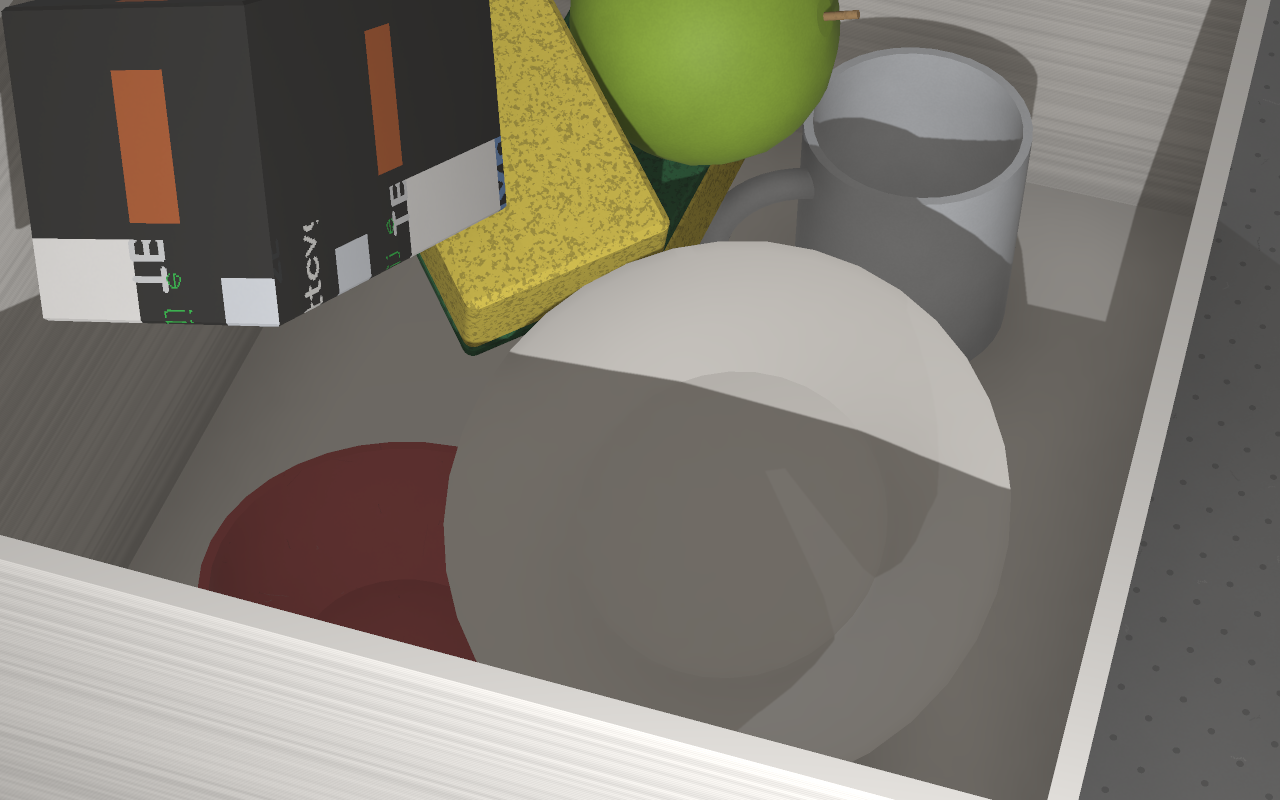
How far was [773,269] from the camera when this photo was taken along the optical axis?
693mm

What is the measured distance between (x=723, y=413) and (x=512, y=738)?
0.683ft

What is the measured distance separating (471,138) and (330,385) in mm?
186

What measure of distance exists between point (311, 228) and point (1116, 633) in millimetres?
208

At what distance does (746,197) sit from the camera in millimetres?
792

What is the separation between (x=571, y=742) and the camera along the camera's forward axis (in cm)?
49.7

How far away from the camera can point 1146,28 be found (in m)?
0.826

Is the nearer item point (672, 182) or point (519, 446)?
point (519, 446)

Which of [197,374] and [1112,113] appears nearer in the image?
[197,374]

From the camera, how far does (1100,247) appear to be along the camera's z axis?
87.1cm

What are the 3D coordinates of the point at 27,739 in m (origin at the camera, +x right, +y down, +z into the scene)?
(-0.137, 0.076, 0.567)

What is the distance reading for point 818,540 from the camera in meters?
0.678

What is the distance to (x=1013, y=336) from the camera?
845mm

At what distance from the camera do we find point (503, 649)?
676mm

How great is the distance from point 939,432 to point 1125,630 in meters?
0.135

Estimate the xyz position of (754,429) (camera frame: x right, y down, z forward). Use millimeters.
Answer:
(31, 8, 691)

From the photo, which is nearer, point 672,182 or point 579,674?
point 579,674
